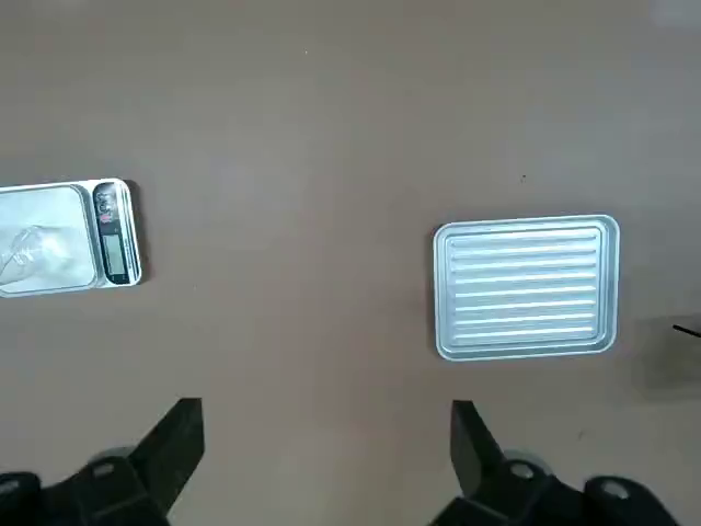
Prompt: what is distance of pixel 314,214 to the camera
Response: It's about 592 mm away.

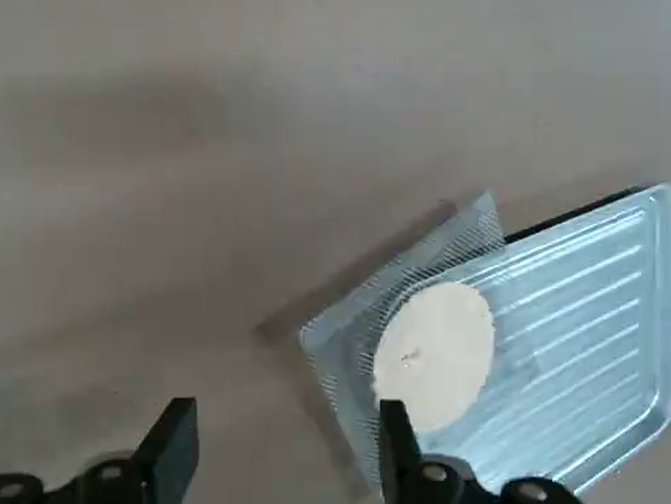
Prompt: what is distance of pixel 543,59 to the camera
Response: It's about 302 mm away.

